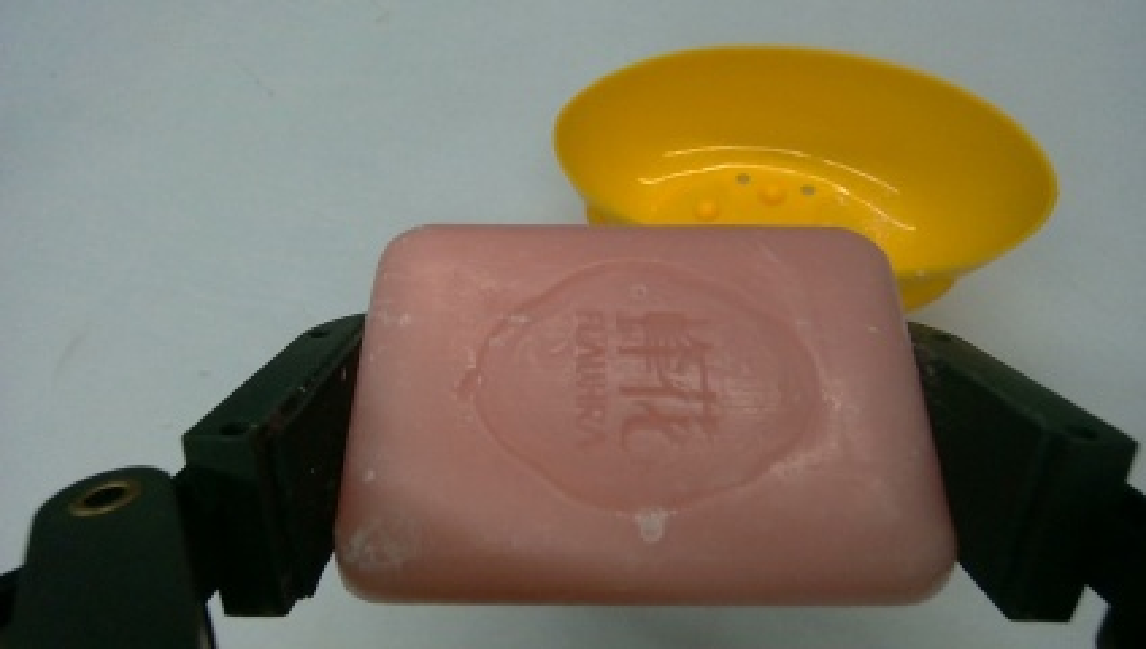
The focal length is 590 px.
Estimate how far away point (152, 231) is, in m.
0.27
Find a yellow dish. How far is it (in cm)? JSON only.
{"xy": [739, 136], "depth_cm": 18.8}
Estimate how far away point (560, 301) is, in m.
0.08
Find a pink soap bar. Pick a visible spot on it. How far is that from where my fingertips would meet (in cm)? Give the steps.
Where the fingertips would meet: pixel (618, 369), depth ≈ 11.2 cm
Pink soap bar: pixel (641, 434), depth ≈ 7.4 cm
Ahead = object depth − fingertip depth = 7.4 − 11.2 = -3.8 cm
Right of the fingertips ≈ 0.0 cm
Down from the fingertips ≈ 0.5 cm
Total distance = √(ahead² + right² + down²) = √((-3.8)² + 0.0² + 0.5²) = 3.8 cm
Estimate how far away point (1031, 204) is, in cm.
13.9
